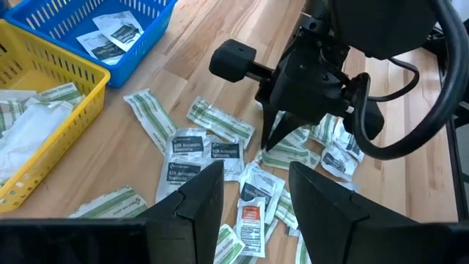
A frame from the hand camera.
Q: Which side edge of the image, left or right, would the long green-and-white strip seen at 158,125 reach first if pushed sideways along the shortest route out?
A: left
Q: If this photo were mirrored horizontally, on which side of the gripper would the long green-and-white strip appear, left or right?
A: right
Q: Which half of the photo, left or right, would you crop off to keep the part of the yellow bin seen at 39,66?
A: right
